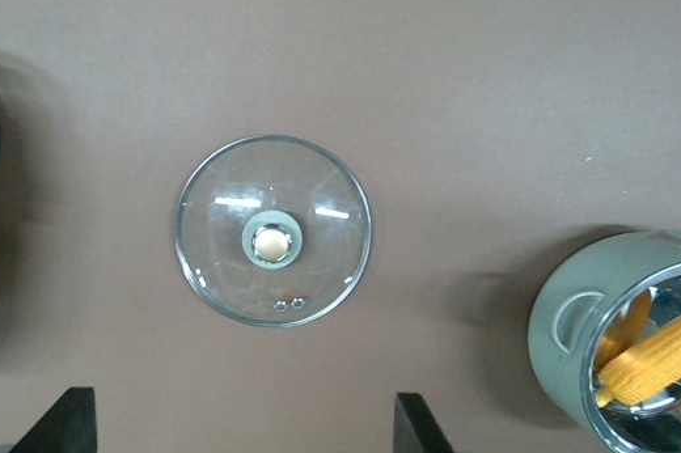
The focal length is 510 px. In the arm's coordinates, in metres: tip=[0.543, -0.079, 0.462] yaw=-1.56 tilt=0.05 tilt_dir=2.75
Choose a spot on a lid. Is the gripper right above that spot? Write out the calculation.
Lid: at (275, 225)
Going straight down, the gripper lands at: (276, 233)
Error right in the picture ≈ -0.002 m
Error up in the picture ≈ 0.008 m
Picture right, in the arm's axes = (cos(yaw), sin(yaw)) = (cos(-1.56), sin(-1.56)) = (0.011, -1.000)
Picture up, in the arm's axes = (-sin(yaw), cos(yaw)) = (1.000, 0.011)
Move = error right × picture right + error up × picture up = -0.002 × (0.011, -1.000) + 0.008 × (1.000, 0.011) = (0.008, 0.002) m
Target = tip + move = (0.543, -0.079) + (0.008, 0.002) = (0.551, -0.077) m
Length of the move = √(0.008² + 0.002²) = 0.008 m
Lined up (within 0.02 m)? 0.008 < 0.02, so yes
